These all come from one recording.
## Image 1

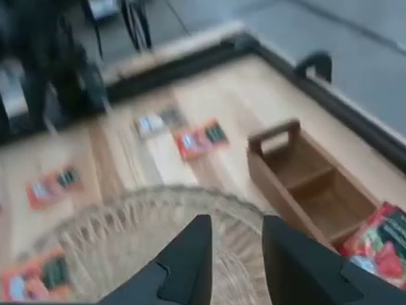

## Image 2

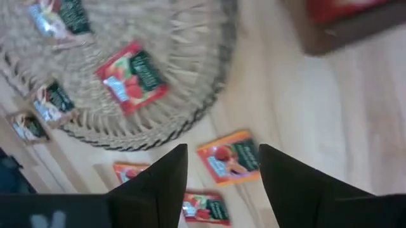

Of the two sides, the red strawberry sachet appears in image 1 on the right.
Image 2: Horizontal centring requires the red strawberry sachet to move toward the right.
